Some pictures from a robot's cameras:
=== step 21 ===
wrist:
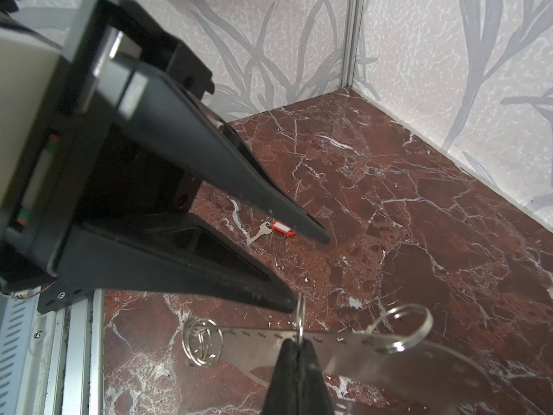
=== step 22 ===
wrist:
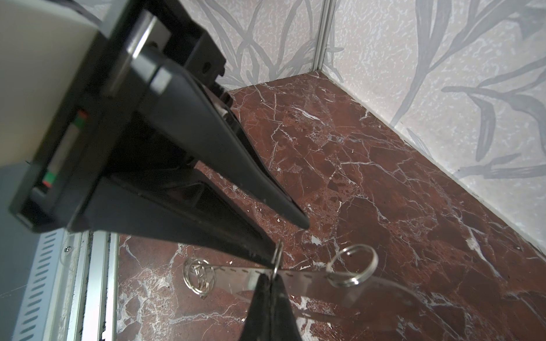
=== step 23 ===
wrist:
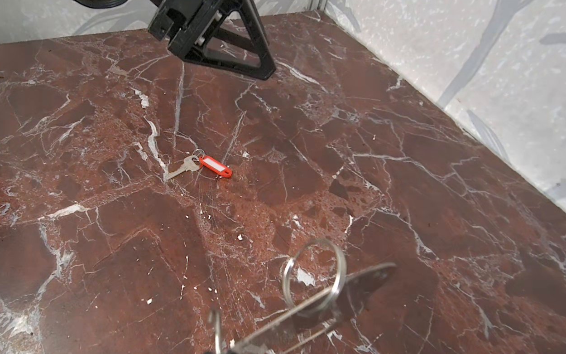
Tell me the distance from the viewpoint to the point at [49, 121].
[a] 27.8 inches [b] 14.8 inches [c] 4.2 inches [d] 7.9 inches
[b]
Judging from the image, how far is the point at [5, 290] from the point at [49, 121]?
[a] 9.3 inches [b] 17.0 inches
[a]
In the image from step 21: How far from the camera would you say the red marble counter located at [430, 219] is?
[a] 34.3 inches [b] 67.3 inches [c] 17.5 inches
[c]
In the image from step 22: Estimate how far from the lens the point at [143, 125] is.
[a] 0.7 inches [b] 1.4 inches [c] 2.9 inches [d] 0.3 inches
[c]
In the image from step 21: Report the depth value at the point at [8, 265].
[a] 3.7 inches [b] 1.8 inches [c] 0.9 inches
[a]
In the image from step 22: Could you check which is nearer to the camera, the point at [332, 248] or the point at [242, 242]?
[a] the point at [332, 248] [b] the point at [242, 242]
[b]
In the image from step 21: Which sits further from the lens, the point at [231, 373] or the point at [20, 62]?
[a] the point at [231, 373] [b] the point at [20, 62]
[a]
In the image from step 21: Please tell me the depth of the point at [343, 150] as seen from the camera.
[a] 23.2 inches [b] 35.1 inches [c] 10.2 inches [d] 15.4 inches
[a]
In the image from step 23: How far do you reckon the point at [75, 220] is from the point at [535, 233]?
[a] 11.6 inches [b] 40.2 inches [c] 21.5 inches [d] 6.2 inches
[c]
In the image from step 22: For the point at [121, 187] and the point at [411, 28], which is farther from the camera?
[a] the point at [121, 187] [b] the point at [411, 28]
[b]
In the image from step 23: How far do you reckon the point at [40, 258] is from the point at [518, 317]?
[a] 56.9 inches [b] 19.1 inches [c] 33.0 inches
[b]
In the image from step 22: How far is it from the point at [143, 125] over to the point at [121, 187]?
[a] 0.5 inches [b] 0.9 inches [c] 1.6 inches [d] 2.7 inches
[b]
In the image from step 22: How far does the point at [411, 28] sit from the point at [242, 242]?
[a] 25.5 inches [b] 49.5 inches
[a]
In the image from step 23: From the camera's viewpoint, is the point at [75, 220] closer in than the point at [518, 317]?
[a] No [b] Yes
[b]
